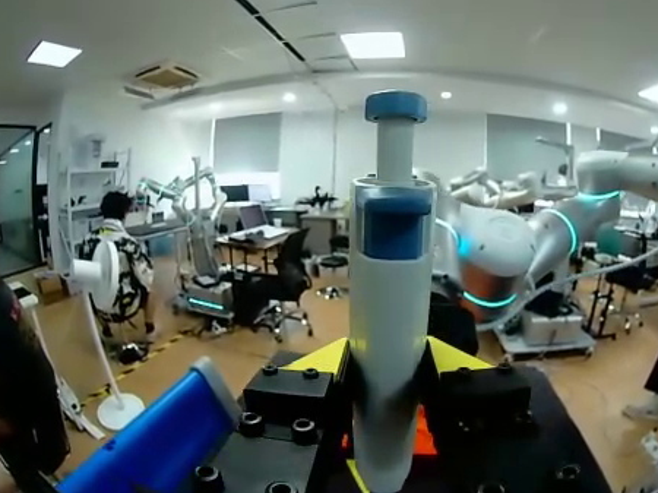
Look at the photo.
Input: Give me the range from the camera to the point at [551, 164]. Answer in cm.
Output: 419.9
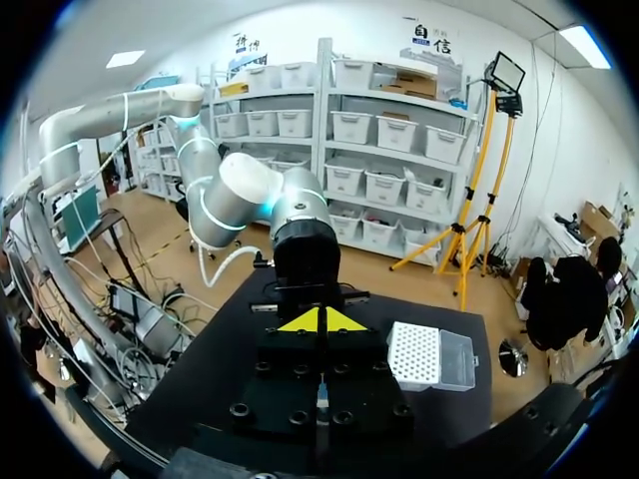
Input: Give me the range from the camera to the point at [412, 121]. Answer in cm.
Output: 154.7
